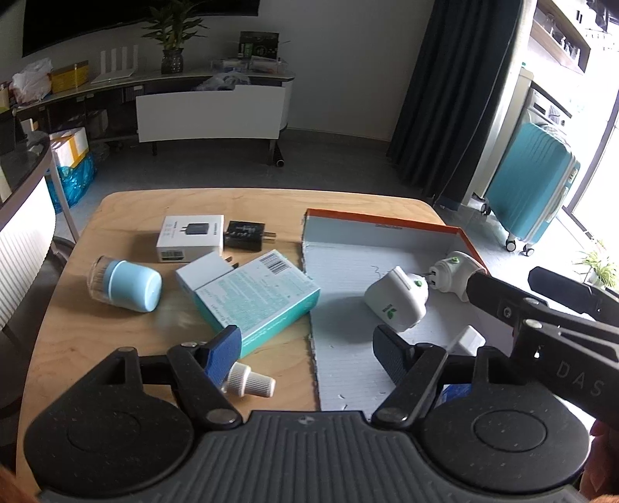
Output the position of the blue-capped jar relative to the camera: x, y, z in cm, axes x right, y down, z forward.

(-15.5, 1.7, 21.0)

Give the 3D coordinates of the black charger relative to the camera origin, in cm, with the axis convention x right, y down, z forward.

(-6.8, -3.1, 30.9)

